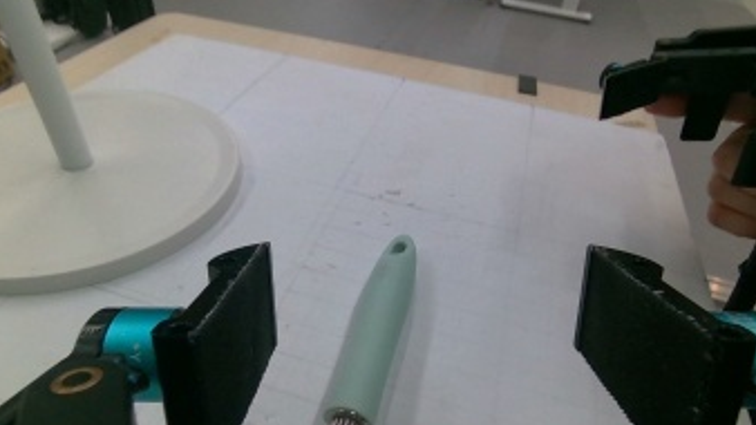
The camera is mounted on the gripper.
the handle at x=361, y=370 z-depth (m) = 0.208
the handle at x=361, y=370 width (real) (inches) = 1.0
